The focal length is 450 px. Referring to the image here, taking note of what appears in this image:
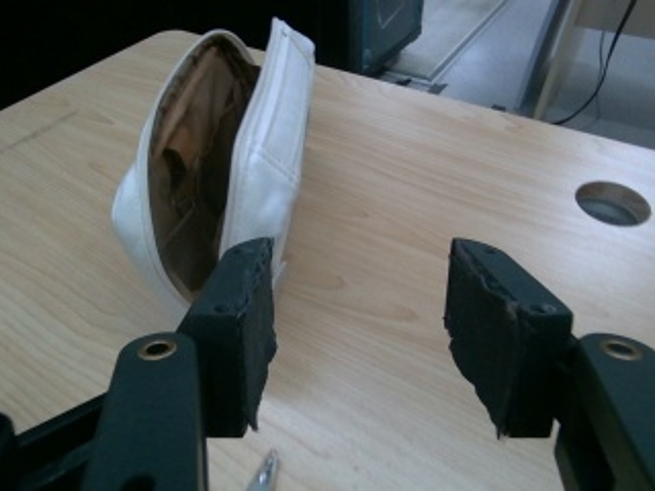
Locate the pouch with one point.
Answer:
(220,174)

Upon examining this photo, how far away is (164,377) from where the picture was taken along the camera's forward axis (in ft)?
0.203

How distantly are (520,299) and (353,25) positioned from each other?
4.881 feet

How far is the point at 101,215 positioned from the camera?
13.25 inches

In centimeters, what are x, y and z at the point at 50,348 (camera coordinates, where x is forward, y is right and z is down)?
(26.0, -16.4, 6.1)

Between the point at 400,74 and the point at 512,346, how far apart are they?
6.079 ft

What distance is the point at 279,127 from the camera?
0.217 m

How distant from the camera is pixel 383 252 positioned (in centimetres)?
30.1

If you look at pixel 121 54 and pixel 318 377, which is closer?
pixel 318 377

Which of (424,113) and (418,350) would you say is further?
(424,113)

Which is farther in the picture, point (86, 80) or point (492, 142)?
point (86, 80)

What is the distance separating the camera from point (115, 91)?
46.9 centimetres

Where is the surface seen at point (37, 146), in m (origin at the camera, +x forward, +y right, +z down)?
(0.404, -0.266, -0.091)

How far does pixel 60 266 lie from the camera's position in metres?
0.303

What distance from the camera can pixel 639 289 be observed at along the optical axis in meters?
0.271

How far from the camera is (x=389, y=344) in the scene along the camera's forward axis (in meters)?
0.253

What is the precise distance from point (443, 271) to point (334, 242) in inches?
2.95

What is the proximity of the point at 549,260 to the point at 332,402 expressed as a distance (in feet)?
0.553
